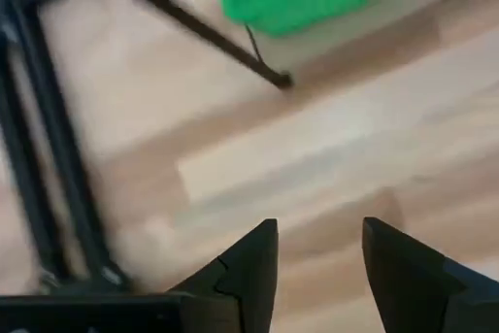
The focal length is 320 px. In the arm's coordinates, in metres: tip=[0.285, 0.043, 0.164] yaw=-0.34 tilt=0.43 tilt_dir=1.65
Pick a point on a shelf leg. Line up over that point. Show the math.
Shelf leg: pixel (219, 44)
Going straight down, the gripper lands at: (338, 206)
Error right in the picture ≈ -0.064 m
Error up in the picture ≈ 0.104 m
Picture right, in the arm's axes = (cos(yaw), sin(yaw)) = (cos(-0.34), sin(-0.34)) = (0.943, -0.333)
Picture up, in the arm's axes = (-sin(yaw), cos(yaw)) = (0.333, 0.943)
Move = error right × picture right + error up × picture up = -0.064 × (0.943, -0.333) + 0.104 × (0.333, 0.943) = (-0.026, 0.119) m
Goal = tip + move = (0.285, 0.043) + (-0.026, 0.119) = (0.259, 0.162) m
Distance to move = √((-0.026)² + 0.119²) = 0.122 m
Lined up already (within 0.02 m)? 0.122 ≥ 0.02, so no
